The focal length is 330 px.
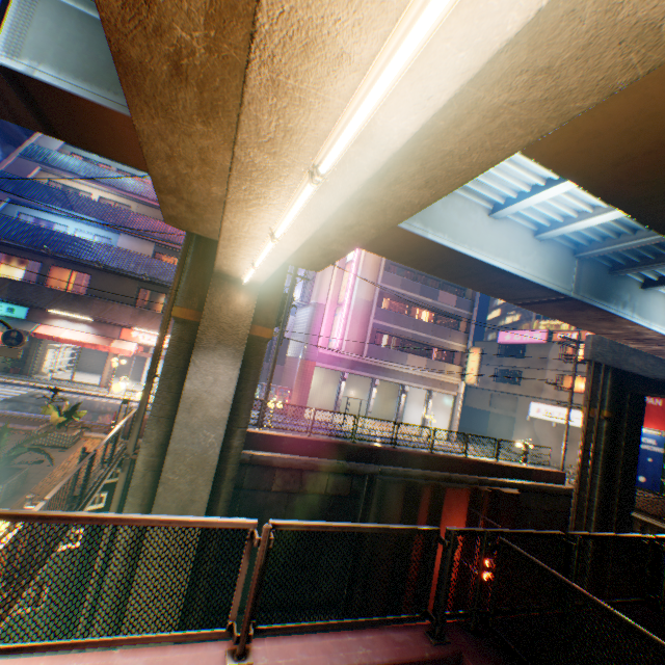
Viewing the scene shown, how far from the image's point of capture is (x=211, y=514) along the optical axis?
10.7 meters

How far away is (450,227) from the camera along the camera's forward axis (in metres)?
8.58

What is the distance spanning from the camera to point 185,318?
10.6 meters

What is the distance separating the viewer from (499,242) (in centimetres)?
918

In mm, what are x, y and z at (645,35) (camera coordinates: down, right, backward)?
(-2166, 2287, -2428)

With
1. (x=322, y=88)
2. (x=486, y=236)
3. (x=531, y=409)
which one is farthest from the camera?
(x=531, y=409)

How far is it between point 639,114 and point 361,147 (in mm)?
3479

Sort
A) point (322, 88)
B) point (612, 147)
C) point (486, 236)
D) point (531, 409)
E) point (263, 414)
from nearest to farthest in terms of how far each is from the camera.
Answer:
point (322, 88) < point (612, 147) < point (486, 236) < point (263, 414) < point (531, 409)

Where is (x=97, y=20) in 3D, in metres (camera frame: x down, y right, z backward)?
(-5.51, -4.15, -5.87)

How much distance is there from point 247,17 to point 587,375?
23.4 meters

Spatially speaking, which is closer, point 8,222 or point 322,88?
point 322,88

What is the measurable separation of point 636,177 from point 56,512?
8229 mm

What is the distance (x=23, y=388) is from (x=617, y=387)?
32.3 m

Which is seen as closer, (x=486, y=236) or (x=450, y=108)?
(x=450, y=108)

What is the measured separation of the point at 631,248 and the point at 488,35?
10701mm

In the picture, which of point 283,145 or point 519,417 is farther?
point 519,417

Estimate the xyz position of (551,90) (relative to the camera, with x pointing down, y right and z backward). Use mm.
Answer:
(-2171, 1966, -2988)

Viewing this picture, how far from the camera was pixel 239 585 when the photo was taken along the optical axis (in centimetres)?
356

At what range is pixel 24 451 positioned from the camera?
6.80 metres

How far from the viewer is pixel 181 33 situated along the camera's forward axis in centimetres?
320

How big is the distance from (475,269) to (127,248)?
23.4 metres

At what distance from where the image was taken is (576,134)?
439 cm

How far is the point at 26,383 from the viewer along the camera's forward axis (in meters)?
18.0
